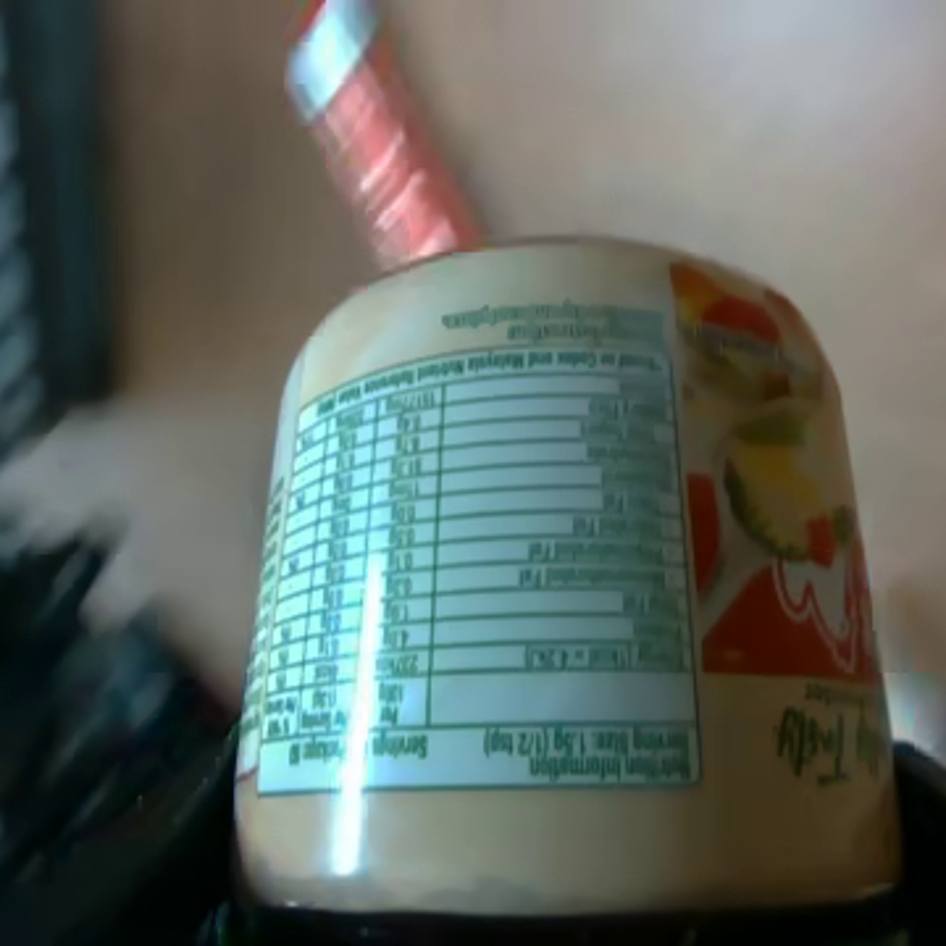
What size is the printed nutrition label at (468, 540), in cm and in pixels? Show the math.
True span ≈ 3.6 cm
Edges: (465, 356), (474, 787)
Apparent span = √((474 - 465)² + (787 - 356)²) = 431 px
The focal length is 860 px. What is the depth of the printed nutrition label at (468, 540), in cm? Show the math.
Distance = focal length × true span / apparent span = 860 × 3.6 / 431 = 7.2 cm
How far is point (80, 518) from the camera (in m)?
0.63
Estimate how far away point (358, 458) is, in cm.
7.7
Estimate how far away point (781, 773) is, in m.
0.07
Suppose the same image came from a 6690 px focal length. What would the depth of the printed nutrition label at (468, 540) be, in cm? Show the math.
Distance = focal length × true span / apparent span = 6690 × 3.6 / 431 = 55.9 cm
